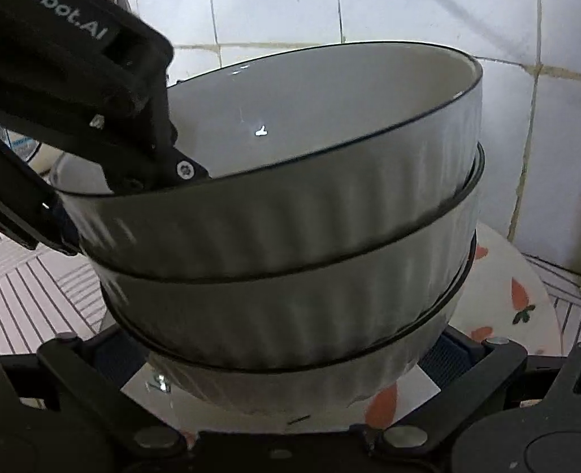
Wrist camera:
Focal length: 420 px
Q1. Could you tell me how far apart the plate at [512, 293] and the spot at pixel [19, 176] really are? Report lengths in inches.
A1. Approx. 8.6in

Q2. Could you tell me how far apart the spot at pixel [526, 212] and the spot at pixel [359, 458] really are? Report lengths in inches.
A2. Approx. 10.6in

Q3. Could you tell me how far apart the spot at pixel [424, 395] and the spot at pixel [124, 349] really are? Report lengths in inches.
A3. Approx. 4.7in

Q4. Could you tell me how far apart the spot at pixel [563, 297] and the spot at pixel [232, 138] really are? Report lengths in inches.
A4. Approx. 8.8in

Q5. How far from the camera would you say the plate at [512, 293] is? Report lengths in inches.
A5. Approx. 7.0in

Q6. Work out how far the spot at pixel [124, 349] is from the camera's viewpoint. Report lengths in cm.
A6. Approx. 10.4cm

